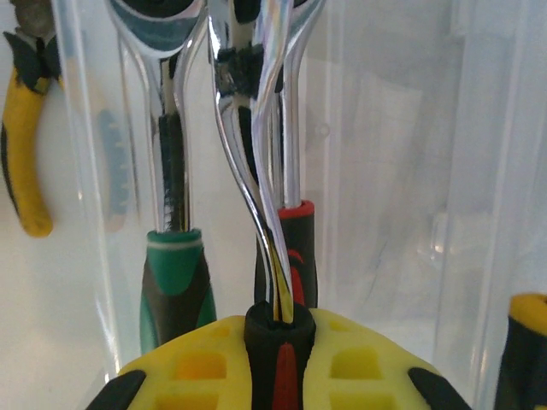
Q1. Check whether the distance from the camera to pixel column 448, row 198 is below 30 centimeters. (Y/N)
A1. Y

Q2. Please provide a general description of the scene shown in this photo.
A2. The photo shows several hand tools with shiny metal parts and coloured handles in and around a clear plastic container. Yellow gripper fingers with black parts are visible at the bottom edge. A tool with yellow-and-black handles lies on a pale surface at the left.

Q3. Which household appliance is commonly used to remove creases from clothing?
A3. An iron.

Q4. Depth of the black-and-red handle at column 280, row 367 from the viewer?
A4. 6.6 centimeters

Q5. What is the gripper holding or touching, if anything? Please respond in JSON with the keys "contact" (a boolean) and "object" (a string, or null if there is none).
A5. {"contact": true, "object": "black-and-red handle of a metal tool"}

Q6. Please tell me whether pixel column 119, row 285 or pixel column 97, row 70 is farther from the camera.
A6. Pixel column 119, row 285

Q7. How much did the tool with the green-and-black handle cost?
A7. The price of that tool cannot be determined from the photo.

